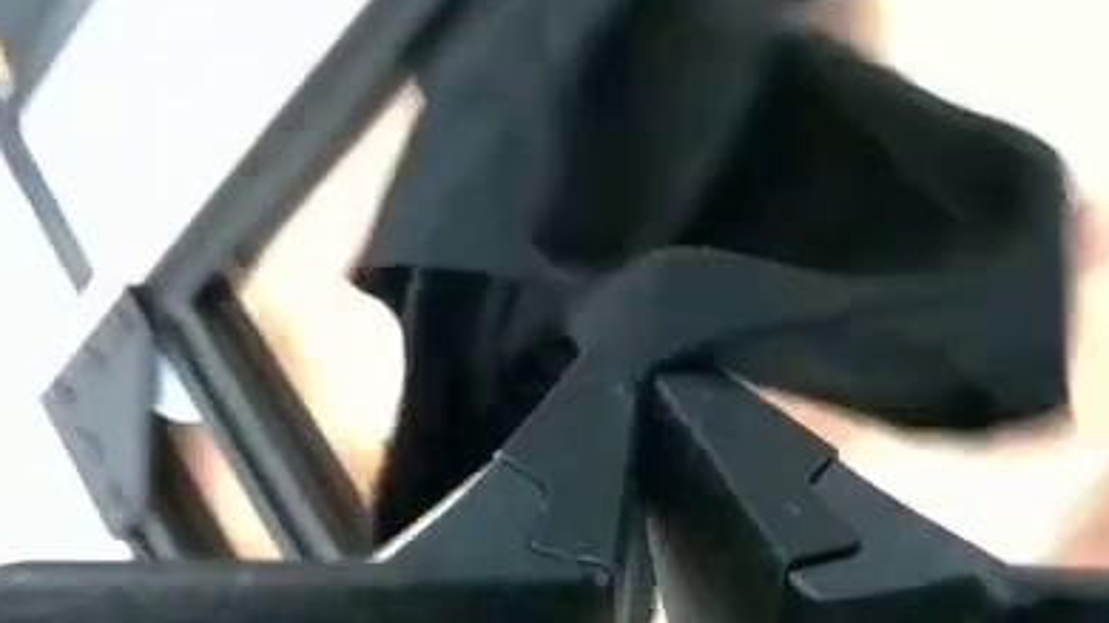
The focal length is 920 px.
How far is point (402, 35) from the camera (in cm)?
25.7
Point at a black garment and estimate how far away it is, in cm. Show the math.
Location: (686, 189)
Opposite edges: (376, 232), (994, 119)
Span in pixels = sqrt((994 - 376)**2 + (232 - 119)**2) = 628 px
Physical span ~ 13.2 cm
Depth = focal length * physical span / span in pixels = 920 * 13.2 / 628 = 19.3 cm
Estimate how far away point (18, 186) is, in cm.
34.1
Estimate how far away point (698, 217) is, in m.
0.188
